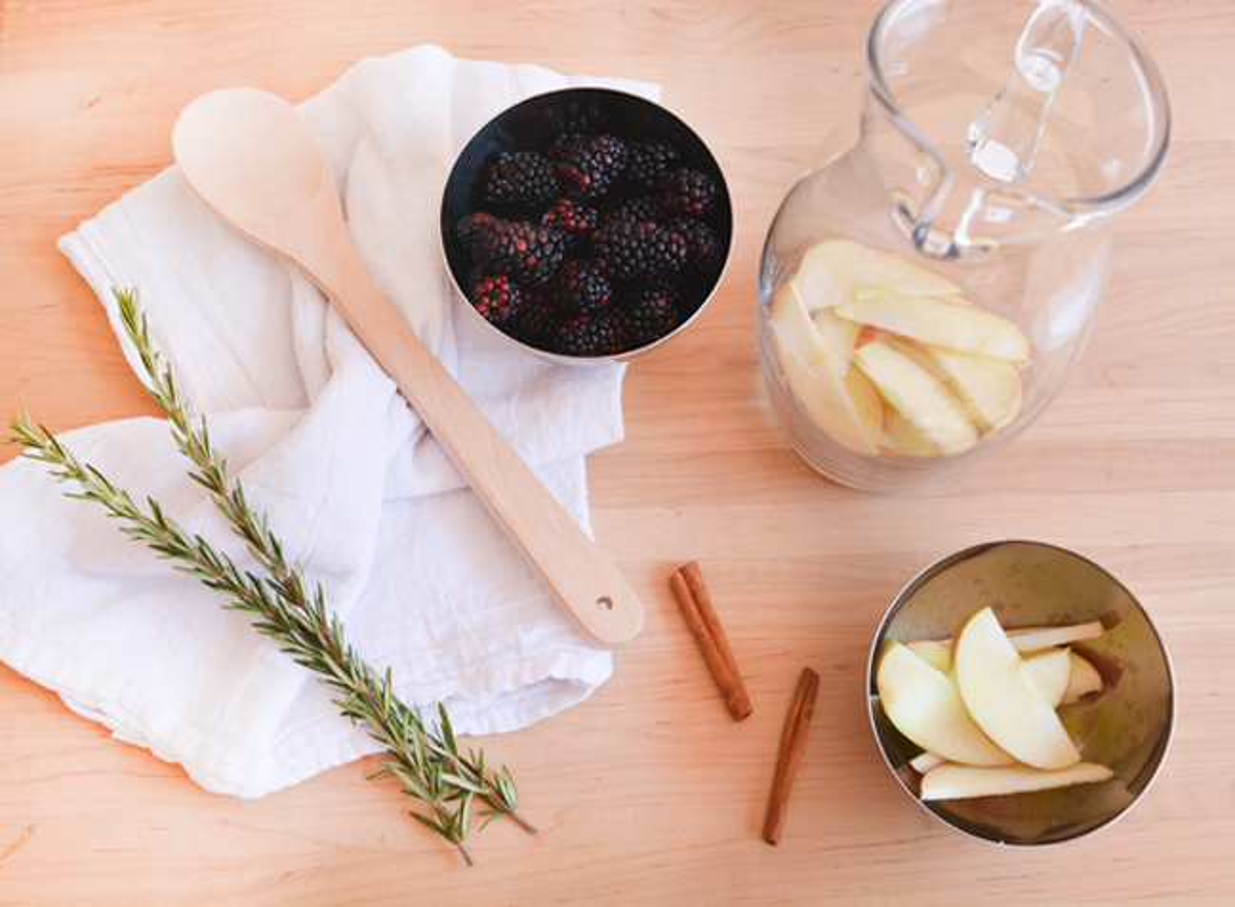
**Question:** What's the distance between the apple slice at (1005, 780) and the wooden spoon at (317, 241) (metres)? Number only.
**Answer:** 0.365

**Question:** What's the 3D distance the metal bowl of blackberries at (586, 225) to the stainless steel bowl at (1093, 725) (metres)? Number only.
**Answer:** 0.297

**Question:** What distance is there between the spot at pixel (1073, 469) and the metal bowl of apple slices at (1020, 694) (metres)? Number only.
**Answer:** 0.116

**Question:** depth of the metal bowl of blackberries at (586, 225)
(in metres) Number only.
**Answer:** 0.506

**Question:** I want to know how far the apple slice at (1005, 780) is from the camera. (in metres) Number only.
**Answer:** 0.467

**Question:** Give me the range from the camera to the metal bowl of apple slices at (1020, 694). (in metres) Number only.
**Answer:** 0.470

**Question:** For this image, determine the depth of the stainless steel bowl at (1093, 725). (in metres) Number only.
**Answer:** 0.491

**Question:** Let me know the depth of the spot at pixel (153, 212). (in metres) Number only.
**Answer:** 0.537

